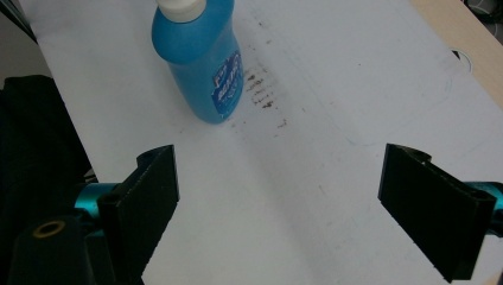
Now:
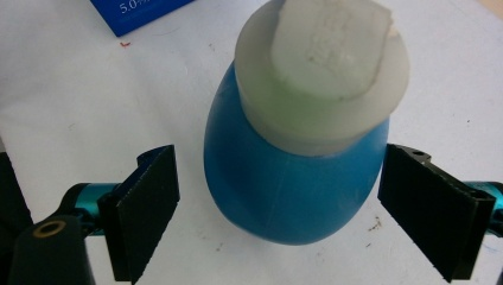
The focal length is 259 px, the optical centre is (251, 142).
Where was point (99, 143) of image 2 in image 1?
[108, 63]
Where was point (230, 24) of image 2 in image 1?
out of view
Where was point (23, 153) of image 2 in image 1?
[58, 67]
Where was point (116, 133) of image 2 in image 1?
[120, 58]
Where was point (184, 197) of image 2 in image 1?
[162, 100]
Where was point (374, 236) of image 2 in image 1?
[280, 131]
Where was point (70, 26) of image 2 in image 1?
out of view
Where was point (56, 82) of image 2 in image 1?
[79, 21]
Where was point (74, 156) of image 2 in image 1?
[92, 71]
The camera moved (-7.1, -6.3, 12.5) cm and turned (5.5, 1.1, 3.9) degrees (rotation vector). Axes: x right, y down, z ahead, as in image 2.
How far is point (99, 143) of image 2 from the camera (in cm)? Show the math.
Same point in image 1: (108, 63)
Lens distortion: small
Corrected for the turn = (108, 63) rotated by (-5.5, -1.1, -3.9) degrees = (101, 99)
Parallax in y = 99 - 143 = -44 px
Pixels from centre = 99 - 142 = -43 px
Depth = (focal length * move down - pixels from centre * move ahead) / parallax = (259 * (-6.3) - (-43) * 12.5) / (-44) = (-1631.7 - (-537.5)) / (-44) = -1094.2 / (-44) = 24.9 cm
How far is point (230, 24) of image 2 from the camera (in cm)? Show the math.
Same point in image 1: out of view, so can't triangulate
Estimated depth ~ 28.7 cm
